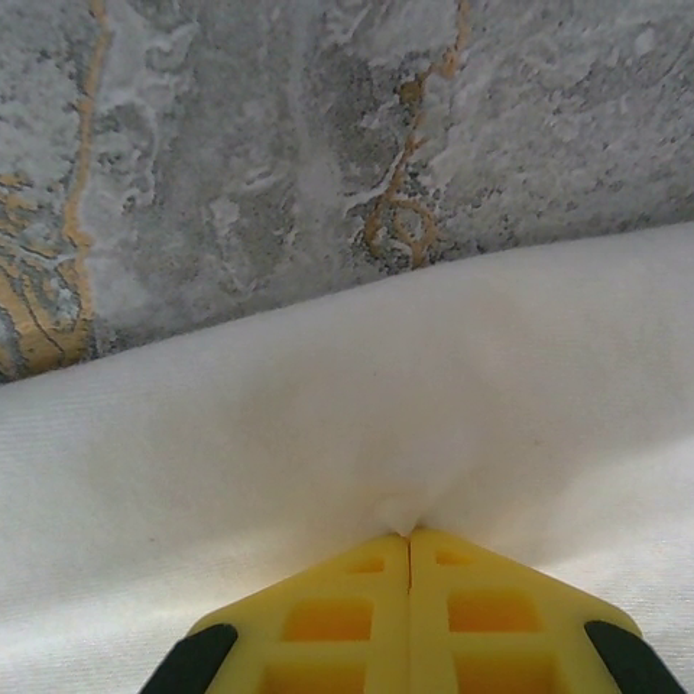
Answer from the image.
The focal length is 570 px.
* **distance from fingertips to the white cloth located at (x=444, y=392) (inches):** 1.3
